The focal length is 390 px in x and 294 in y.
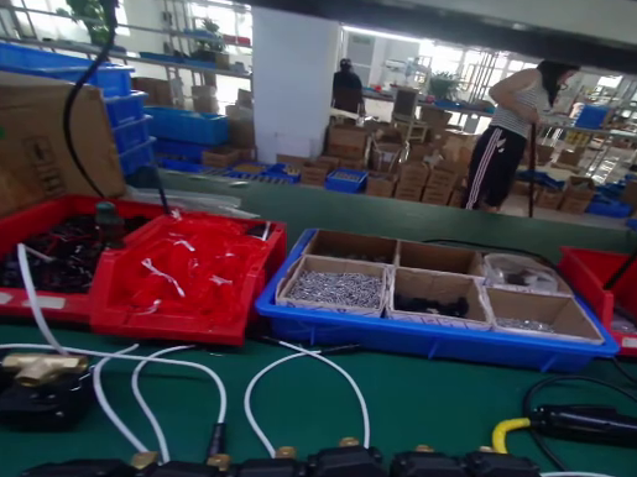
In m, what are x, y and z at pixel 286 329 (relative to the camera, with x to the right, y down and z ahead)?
(-0.040, 0.146, 0.464)

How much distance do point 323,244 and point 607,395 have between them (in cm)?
49.3

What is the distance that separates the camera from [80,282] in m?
0.49

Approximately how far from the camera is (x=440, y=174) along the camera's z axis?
2962mm

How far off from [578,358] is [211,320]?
0.45 metres

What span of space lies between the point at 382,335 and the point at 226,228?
0.892ft

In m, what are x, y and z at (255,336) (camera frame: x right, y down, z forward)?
(-0.080, 0.163, 0.484)

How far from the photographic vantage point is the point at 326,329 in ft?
1.47

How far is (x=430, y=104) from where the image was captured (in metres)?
5.60

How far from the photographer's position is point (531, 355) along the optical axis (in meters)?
0.41

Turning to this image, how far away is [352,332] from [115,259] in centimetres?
27.7

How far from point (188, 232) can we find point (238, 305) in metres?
0.16

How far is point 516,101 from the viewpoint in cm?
210.2

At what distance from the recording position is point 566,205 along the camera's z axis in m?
3.49

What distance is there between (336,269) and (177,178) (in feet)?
2.42

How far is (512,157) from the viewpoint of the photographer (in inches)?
99.90

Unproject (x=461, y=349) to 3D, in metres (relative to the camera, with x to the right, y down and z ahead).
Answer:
(0.169, 0.174, 0.422)

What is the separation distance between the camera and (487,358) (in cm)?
42.2
